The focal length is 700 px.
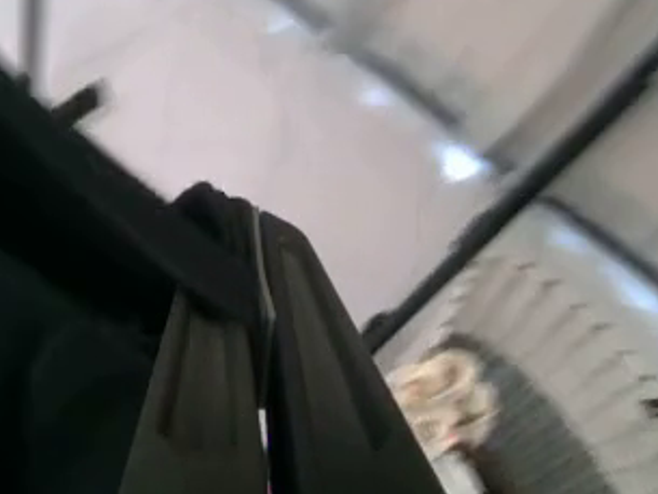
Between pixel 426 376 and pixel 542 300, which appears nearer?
pixel 426 376

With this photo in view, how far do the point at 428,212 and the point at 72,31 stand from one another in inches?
34.10

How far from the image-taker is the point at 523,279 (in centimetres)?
93.1

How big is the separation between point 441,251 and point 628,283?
1.462 ft

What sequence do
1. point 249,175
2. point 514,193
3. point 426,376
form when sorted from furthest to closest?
point 249,175, point 514,193, point 426,376

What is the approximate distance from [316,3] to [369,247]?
2.169 ft

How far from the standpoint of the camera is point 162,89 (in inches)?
57.60

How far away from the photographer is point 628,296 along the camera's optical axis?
5.421 ft

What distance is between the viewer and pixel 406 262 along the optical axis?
1.462m

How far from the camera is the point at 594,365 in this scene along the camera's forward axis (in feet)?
3.039

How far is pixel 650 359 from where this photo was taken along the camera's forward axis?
1.577m

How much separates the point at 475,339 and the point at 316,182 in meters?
0.586

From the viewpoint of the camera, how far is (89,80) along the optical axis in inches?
54.87

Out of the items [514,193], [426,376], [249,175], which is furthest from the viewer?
[249,175]

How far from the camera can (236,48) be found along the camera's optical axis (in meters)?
1.618

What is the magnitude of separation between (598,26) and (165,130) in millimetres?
847

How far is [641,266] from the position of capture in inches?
65.89

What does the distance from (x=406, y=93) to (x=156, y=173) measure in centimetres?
67.8

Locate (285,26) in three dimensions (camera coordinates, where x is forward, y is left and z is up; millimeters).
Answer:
(1725, 111, 537)

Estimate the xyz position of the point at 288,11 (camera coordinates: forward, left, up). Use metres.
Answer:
(1.745, 0.107, 0.581)

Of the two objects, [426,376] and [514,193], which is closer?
[426,376]

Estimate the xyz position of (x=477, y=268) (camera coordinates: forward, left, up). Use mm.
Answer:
(903, -174, -27)

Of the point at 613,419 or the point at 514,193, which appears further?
the point at 613,419
